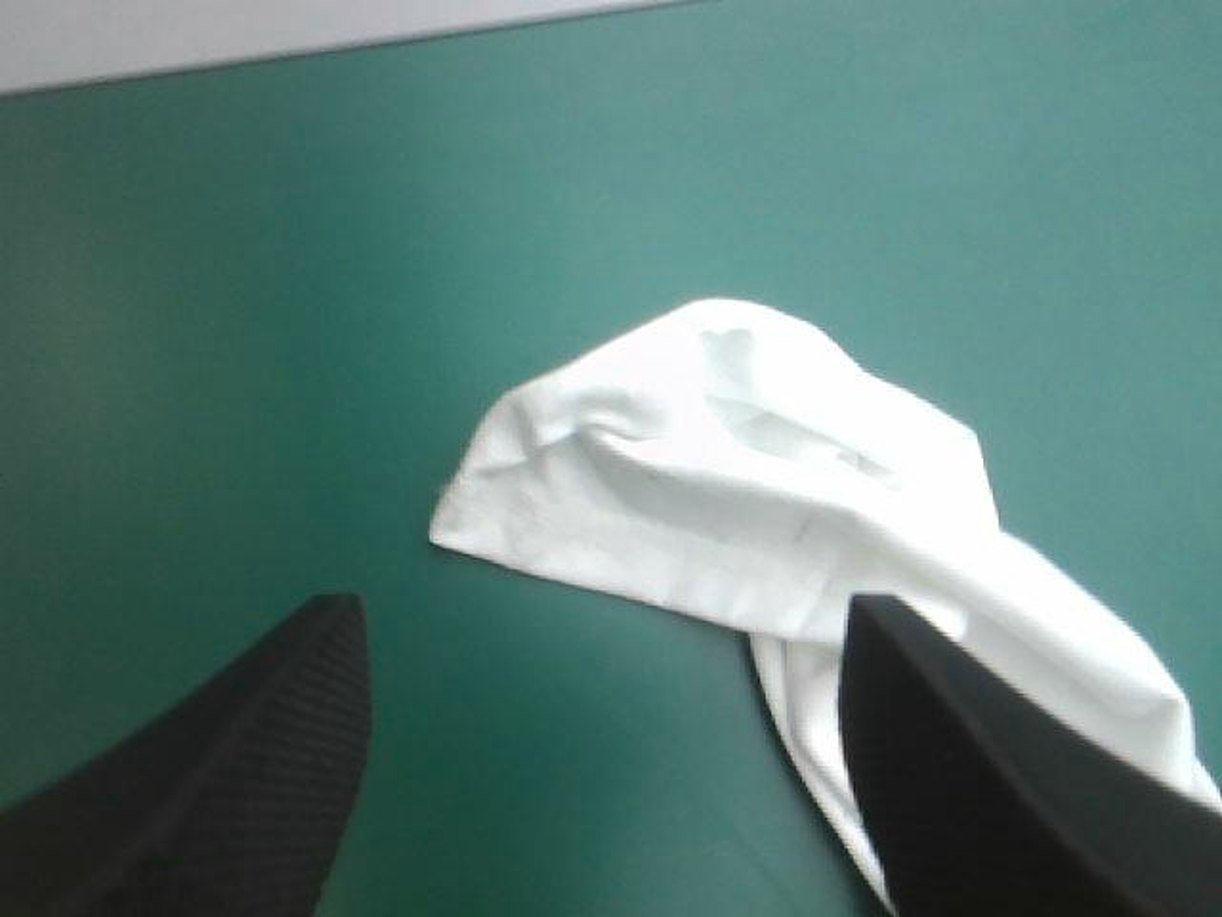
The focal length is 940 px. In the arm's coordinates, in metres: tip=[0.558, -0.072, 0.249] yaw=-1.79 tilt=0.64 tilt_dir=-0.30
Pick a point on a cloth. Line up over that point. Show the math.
Cloth: at (715, 469)
Spot straight below the gripper: (582, 669)
Error right in the image ≈ 0.042 m
Error up in the image ≈ 0.057 m
Image right, in the arm's axes = (cos(yaw), sin(yaw)) = (cos(-1.79), sin(-1.79)) = (-0.217, -0.976)
Image up, in the arm's axes = (-sin(yaw), cos(yaw)) = (0.976, -0.217)
Move = error right × image right + error up × image up = 0.042 × (-0.217, -0.976) + 0.057 × (0.976, -0.217) = (0.047, -0.053) m
New position = tip + move = (0.558, -0.072) + (0.047, -0.053) = (0.605, -0.125) m
Length of the move = √(0.047² + (-0.053)²) = 0.071 m
Lined up already (within 0.02 m)? 0.071 ≥ 0.02, so no
